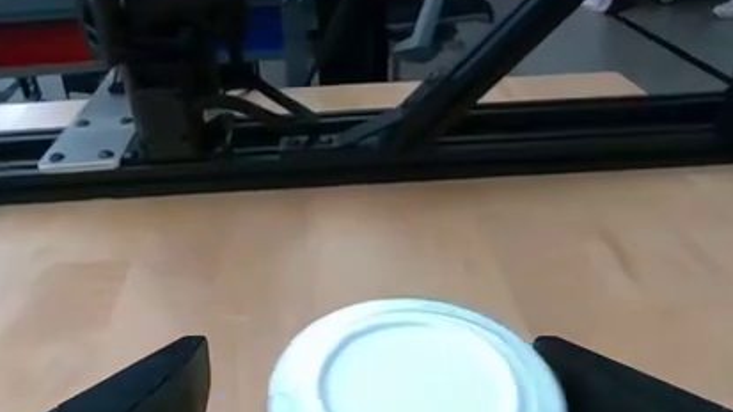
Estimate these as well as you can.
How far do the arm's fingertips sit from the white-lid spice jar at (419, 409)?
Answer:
1.1 in
